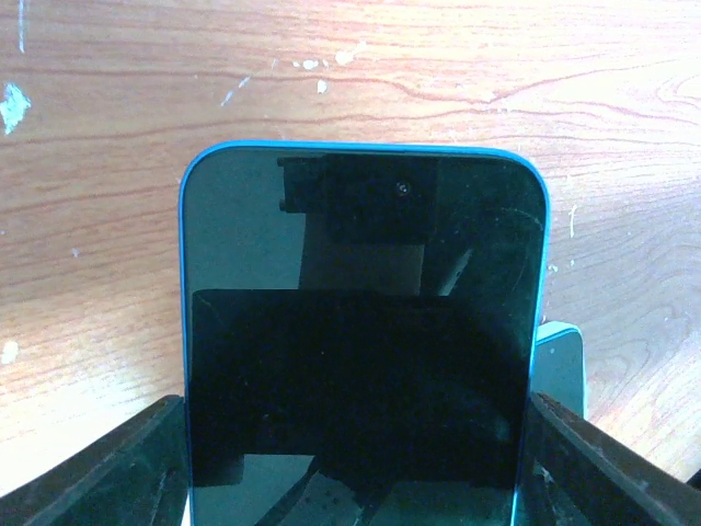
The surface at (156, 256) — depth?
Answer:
0.143 meters.
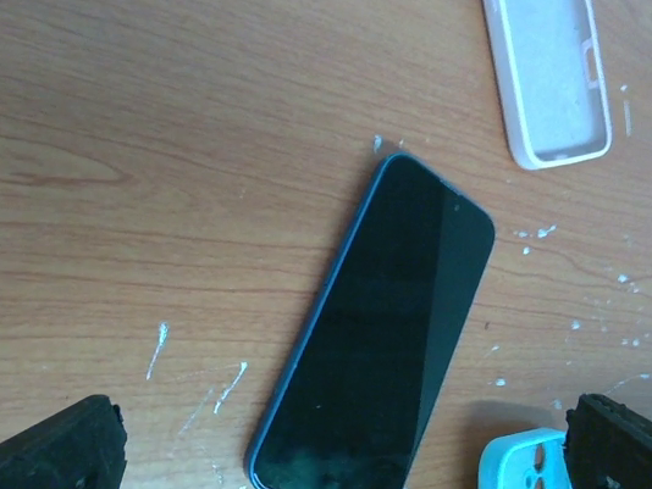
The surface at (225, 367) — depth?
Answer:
0.173 meters.
